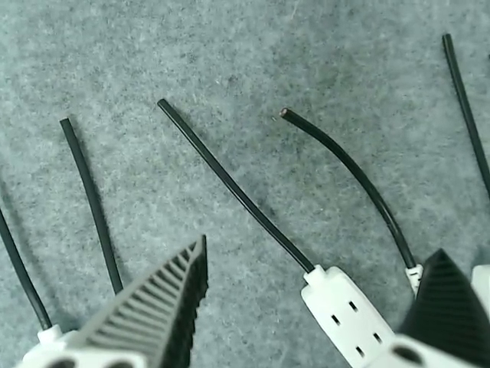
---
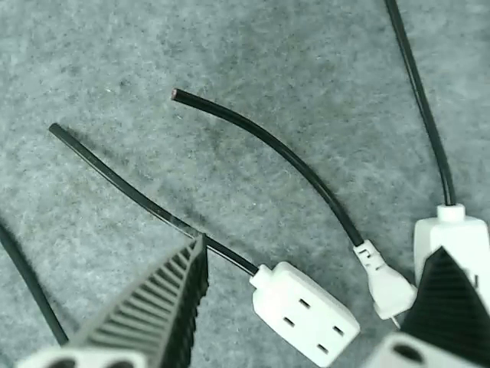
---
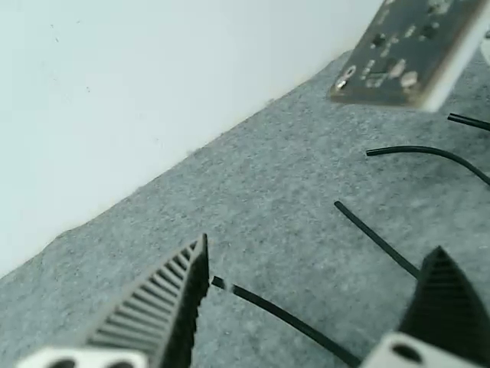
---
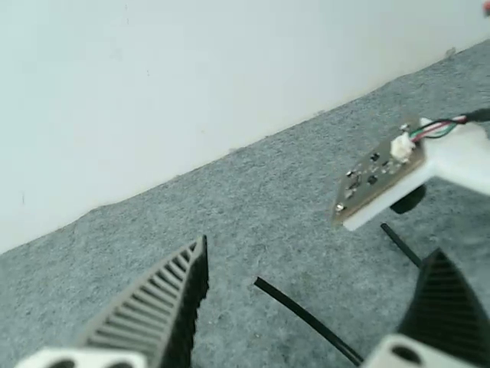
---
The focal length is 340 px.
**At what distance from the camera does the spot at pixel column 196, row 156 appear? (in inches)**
approximately 17.3 inches

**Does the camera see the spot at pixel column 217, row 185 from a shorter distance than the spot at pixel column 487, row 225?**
no

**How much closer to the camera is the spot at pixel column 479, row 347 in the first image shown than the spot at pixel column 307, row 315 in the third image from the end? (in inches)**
3.7 inches

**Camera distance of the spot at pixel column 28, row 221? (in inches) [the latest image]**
approximately 16.6 inches

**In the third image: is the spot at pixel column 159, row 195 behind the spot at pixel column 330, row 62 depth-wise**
no

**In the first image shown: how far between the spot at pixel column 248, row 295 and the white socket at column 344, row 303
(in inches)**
approximately 2.1 inches

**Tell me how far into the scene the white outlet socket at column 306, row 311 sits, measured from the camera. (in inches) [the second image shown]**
approximately 6.5 inches

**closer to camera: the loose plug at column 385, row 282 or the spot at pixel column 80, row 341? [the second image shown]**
the spot at pixel column 80, row 341

